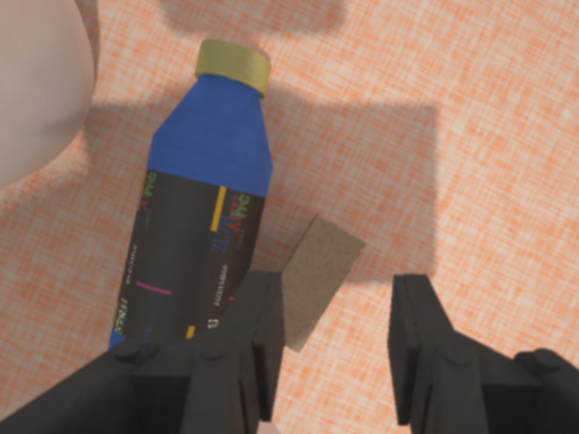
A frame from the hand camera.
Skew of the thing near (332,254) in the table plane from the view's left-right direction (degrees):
59
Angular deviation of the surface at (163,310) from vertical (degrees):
90
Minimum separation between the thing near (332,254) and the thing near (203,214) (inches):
0.2
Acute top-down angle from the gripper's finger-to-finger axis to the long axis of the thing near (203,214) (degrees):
77
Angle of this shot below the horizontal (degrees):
87
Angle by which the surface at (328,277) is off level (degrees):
0
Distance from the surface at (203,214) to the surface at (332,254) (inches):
2.4
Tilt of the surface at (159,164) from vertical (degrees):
54
